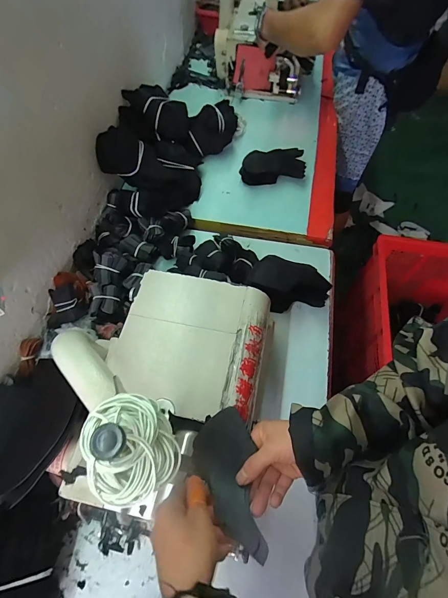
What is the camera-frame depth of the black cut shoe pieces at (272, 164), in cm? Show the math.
Edge pixels: (239, 171), (306, 166)
Physical size parallel to the image plane ≈ 17.5 cm
Apparent size = √((306 - 239)² + (171 - 166)²) = 67 px
Focal length ≈ 320 px
Depth = focal length · physical size / apparent size = 320 · 17.5 / 67 = 83.6 cm
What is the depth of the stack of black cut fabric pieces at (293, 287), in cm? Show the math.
Edge pixels: (247, 276), (327, 298)
Physical size parallel to the image plane ≈ 16.8 cm
Apparent size = √((327 - 247)² + (298 - 276)²) = 83 px
Depth = focal length · physical size / apparent size = 320 · 16.8 / 83 = 64.8 cm
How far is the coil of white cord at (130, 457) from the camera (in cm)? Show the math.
Edge pixels: (127, 393), (127, 507)
Physical size parallel to the image plane ≈ 8.4 cm
Apparent size = 507 - 393 = 114 px
Depth = focal length · physical size / apparent size = 320 · 8.4 / 114 = 23.6 cm
